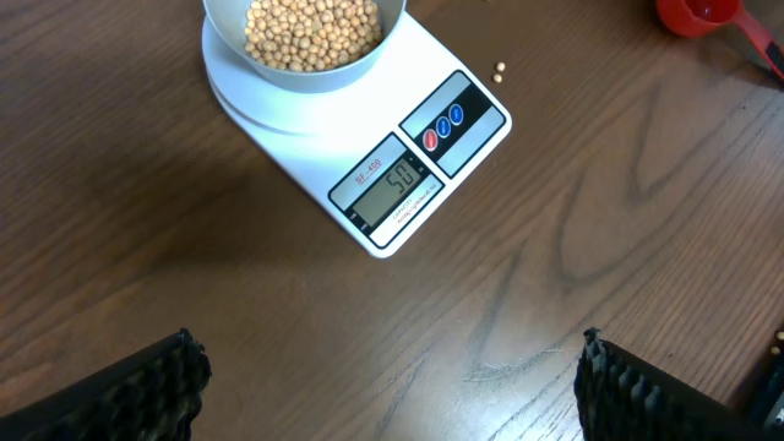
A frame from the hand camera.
Lining up the fingers on the smooth pale bowl at (224,18) means moving them 10.2 centimeters left and 7.7 centimeters up.
In the eye-in-hand camera, the up/down gap between the gripper's aim and the scoop at (692,17) is 8.0 centimeters up.
To bring the tool in line with the scoop at (692,17), nudge it right.
Counting only the direction the gripper points, the scoop at (692,17) is ahead of the jaw tips by 29.5 centimeters.
